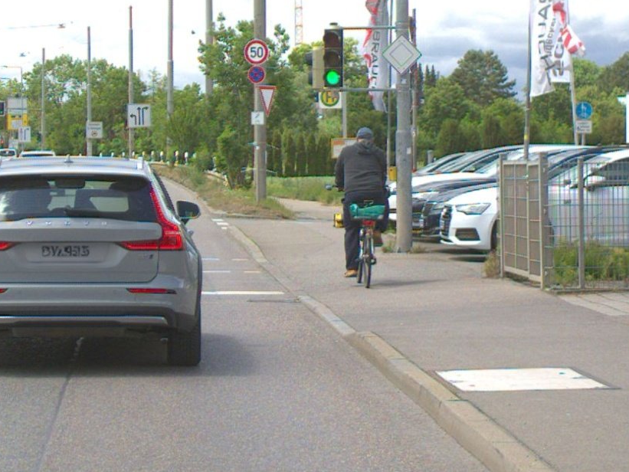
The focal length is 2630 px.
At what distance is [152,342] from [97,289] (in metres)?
0.51

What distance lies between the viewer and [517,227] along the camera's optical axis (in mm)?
33599

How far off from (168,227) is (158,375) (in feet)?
6.98

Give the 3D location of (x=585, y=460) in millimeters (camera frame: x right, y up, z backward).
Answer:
(1283, -1059, -12567)

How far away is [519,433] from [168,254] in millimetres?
3963

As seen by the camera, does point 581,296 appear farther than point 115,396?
Yes

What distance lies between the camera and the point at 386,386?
59.1 feet

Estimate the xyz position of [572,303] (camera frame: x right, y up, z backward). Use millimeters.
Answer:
(2471, -640, -25395)

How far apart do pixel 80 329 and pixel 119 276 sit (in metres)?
0.46

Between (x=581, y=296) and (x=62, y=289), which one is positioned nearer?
(x=62, y=289)

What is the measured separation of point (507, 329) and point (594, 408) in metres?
7.87

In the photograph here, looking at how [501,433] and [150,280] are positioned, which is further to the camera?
[150,280]

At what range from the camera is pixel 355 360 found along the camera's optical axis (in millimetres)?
20110

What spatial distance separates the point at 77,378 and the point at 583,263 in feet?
38.3

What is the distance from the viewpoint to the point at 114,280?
1687cm

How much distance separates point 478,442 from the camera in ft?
45.3

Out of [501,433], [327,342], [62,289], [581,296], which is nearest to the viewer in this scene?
[501,433]

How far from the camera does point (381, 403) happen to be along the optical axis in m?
16.7

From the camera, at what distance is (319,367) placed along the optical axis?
1959 centimetres

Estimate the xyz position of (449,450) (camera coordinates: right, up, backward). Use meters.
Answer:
(0.72, -1.14, -14.08)

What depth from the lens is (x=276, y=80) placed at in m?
61.7

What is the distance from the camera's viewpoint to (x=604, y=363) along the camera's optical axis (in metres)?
18.0

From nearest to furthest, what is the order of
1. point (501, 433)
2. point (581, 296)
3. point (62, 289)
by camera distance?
1. point (501, 433)
2. point (62, 289)
3. point (581, 296)
